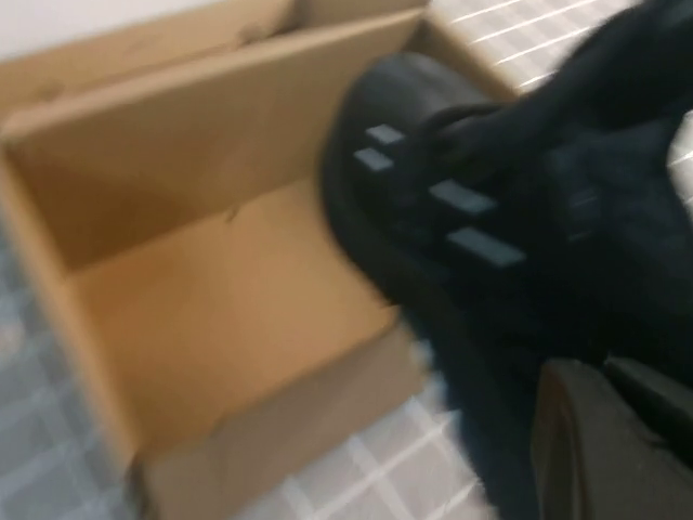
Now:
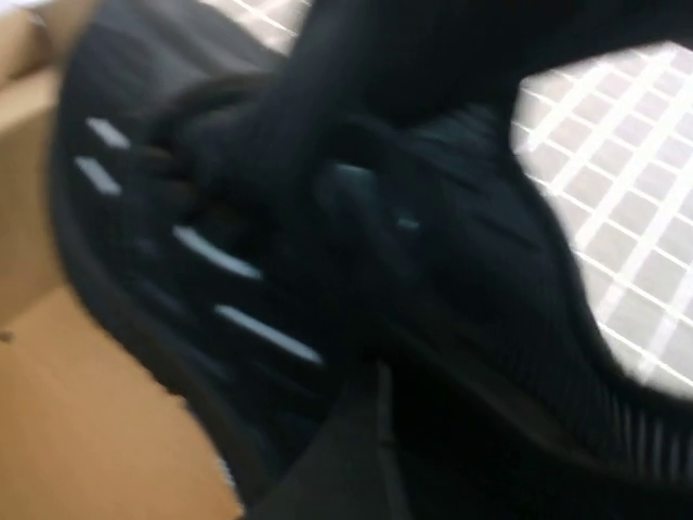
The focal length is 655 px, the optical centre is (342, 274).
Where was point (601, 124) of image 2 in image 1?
out of view
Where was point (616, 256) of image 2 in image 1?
out of view
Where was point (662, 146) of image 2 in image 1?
out of view
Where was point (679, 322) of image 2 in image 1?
out of view
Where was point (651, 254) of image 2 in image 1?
out of view
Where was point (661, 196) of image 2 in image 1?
out of view
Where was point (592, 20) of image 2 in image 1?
out of view
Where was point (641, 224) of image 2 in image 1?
out of view
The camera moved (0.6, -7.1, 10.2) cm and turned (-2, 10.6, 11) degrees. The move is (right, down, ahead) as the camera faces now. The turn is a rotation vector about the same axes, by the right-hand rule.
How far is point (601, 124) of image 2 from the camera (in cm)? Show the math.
Same point in image 1: out of view, so can't triangulate
Estimated depth ≈ 58.6 cm
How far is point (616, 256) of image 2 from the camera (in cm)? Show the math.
Same point in image 1: out of view, so can't triangulate
Estimated depth ≈ 49.0 cm
